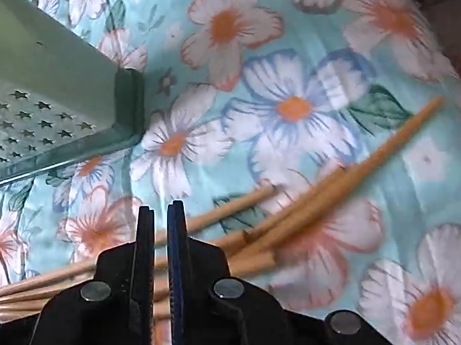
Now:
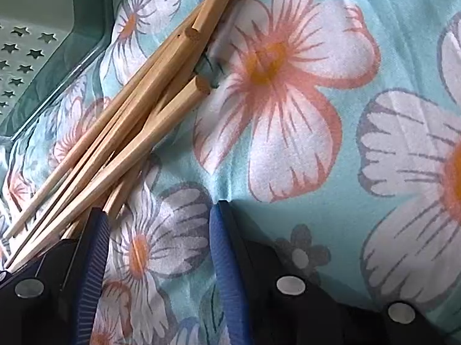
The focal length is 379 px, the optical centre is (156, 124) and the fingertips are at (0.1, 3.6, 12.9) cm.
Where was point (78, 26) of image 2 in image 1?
[116, 123]
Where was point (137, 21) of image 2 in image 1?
[183, 146]
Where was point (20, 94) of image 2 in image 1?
[26, 157]
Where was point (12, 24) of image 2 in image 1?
[62, 109]
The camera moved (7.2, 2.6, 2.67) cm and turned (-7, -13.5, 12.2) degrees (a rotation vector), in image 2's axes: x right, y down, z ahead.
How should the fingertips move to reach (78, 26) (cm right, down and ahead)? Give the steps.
Same point in image 1: (116, 123)
Lens distortion: small
Without the rotation = (116, 123) rotated by (7, 13.5, -12.2) degrees = (201, 76)
Disparity in x = 201 - 78 = 123 px
Pixels from centre = 201 - 156 = 45 px
Depth = (focal length * move right - pixels from centre * move ahead) / disparity = (379 * 7.2 - 45 * 2.67) / 123 = (2728.8 - 120.15) / 123 = 2608.65 / 123 = 21.2 cm
Right of the camera ~ -4.5 cm
Down from the camera ~ -5.7 cm
From the fingertips = (right, down, depth) - fingertips = (-4.5, -5.7, 21.2) - (0.1, 3.6, 12.9) = (-4.6, -9.3, 8.3) cm
Between the fingers? no
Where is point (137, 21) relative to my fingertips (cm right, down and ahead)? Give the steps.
Same point in image 1: (183, 146)
Lens distortion: small
Without the rotation = (183, 146) rotated by (7, 13.5, -12.2) degrees = (275, 83)
Disparity in x = 275 - 137 = 138 px
Pixels from centre = 275 - 156 = 119 px
Depth = (focal length * move right - pixels from centre * move ahead) / disparity = (379 * 7.2 - 119 * 2.67) / 138 = (2728.8 - 317.73) / 138 = 2411.07 / 138 = 17.5 cm
Right of the camera = (x - centre x) * depth / focal length = (137 - 156) * 17.5 / 379 = -0.9 cm
Down from the camera = (y - centre y) * depth / focal length = (21 - 124) * 17.5 / 379 = -4.8 cm
From the fingertips = (right, down, depth) - fingertips = (-0.9, -4.8, 17.5) - (0.1, 3.6, 12.9) = (-1.0, -8.4, 4.6) cm
Between the fingers? no
